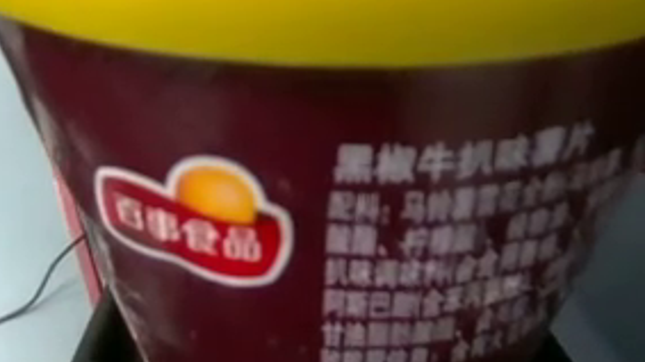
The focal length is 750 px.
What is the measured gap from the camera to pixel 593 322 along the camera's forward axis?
300mm

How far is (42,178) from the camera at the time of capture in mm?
1329

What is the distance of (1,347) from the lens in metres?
1.14

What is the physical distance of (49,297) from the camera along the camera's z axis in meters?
1.19

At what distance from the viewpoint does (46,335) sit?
1146mm
